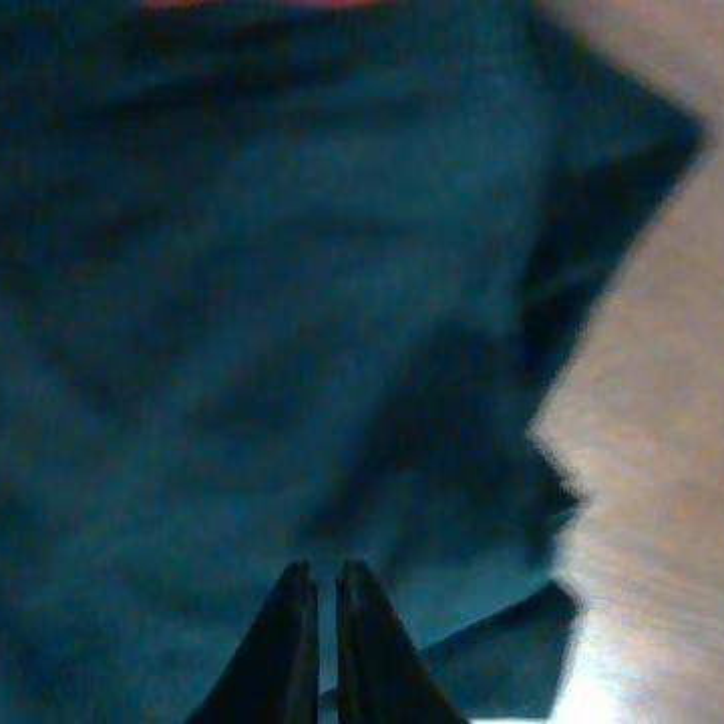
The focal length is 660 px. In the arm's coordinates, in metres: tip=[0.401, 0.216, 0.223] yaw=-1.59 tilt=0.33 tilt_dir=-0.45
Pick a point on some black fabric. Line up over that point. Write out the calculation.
Black fabric: pixel (266, 218)
Where the gripper would land: (264, 355)
Error right in the image ≈ -0.005 m
Error up in the image ≈ 0.059 m
Image right, in the arm's axes = (cos(yaw), sin(yaw)) = (cos(-1.59), sin(-1.59)) = (-0.019, -1.000)
Image up, in the arm's axes = (-sin(yaw), cos(yaw)) = (1.000, -0.019)
Move = error right · image right + error up · image up = -0.005 · (-0.019, -1.000) + 0.059 · (1.000, -0.019) = (0.059, 0.004) m
New position = tip + move = (0.401, 0.216) + (0.059, 0.004) = (0.460, 0.220) m
Distance to move = √(0.059² + 0.004²) = 0.059 m
Lined up before moving (within 0.02 m)? 0.059 ≥ 0.02, so no
